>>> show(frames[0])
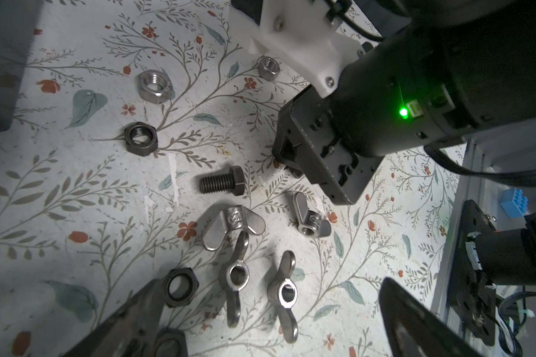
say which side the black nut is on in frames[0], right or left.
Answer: Left.
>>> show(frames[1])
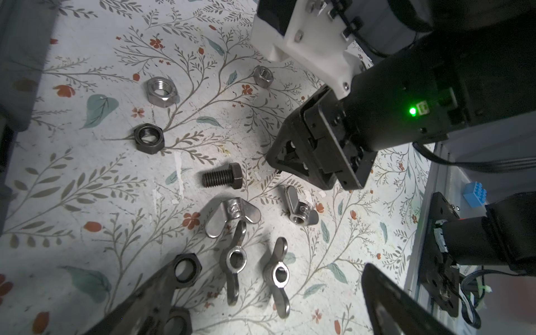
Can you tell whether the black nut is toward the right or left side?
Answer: Left.
